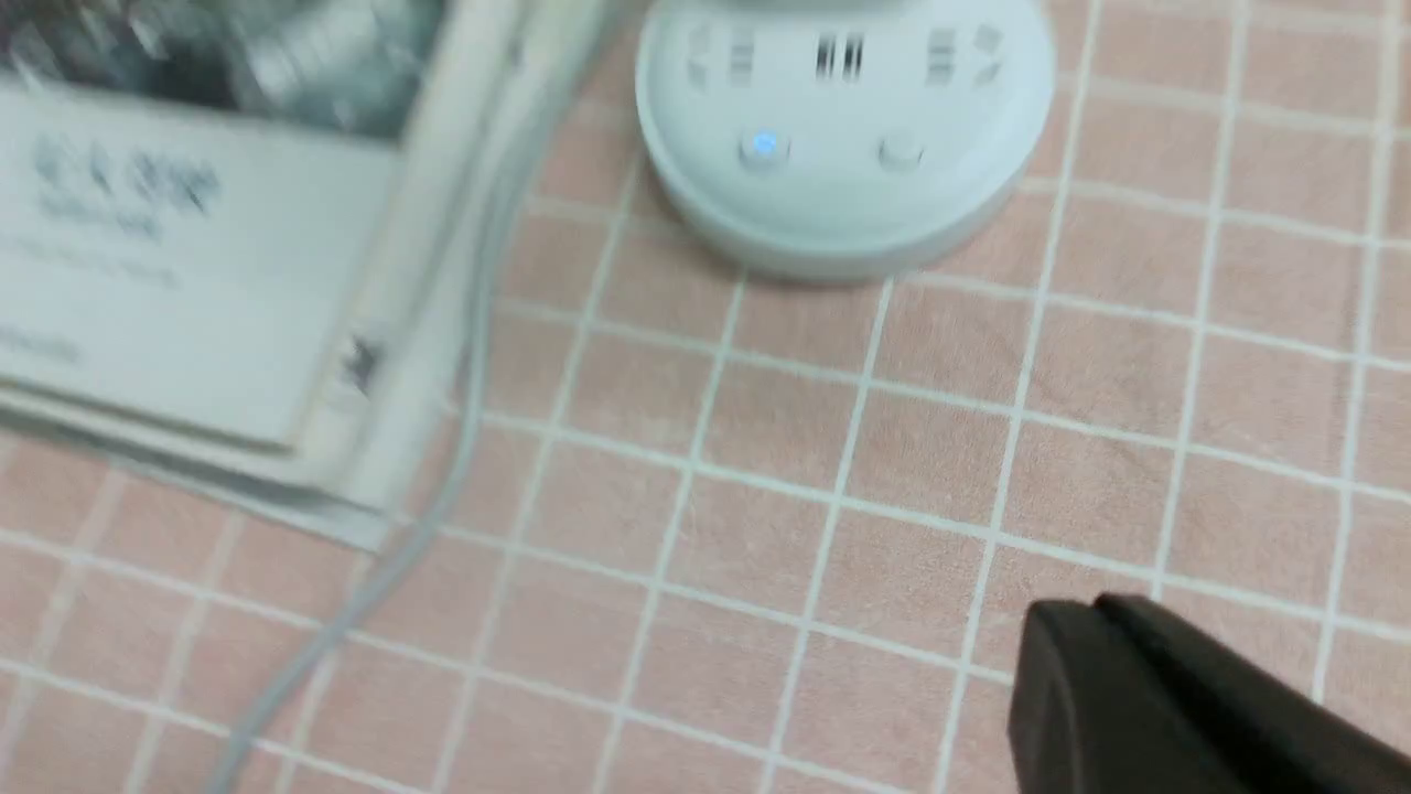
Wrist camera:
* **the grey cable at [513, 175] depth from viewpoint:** 35 cm
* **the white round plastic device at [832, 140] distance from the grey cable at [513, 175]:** 11 cm
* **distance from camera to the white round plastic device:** 31 cm
